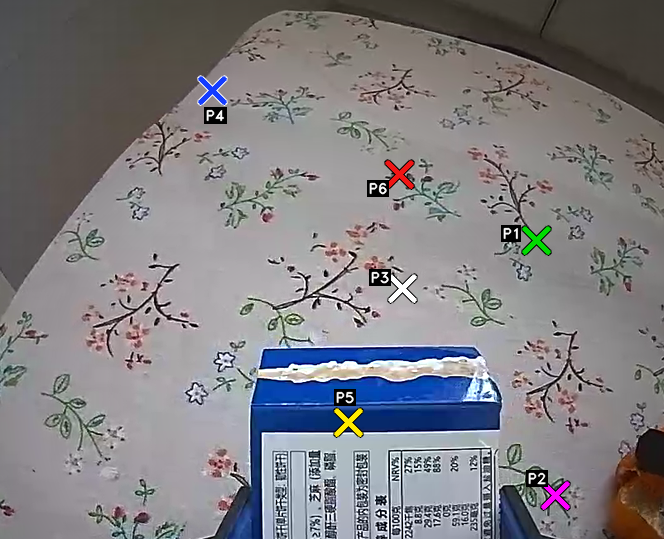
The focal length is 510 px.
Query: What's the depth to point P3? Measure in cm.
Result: 24.7 cm
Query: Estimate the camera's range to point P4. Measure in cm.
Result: 32.2 cm
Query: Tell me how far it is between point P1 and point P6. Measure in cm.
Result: 8.4 cm
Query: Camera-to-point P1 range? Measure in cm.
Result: 26.8 cm
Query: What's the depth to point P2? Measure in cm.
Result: 19.4 cm
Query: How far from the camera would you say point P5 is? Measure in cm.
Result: 10.9 cm
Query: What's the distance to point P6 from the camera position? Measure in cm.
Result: 28.4 cm
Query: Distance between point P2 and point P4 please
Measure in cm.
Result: 31.0 cm
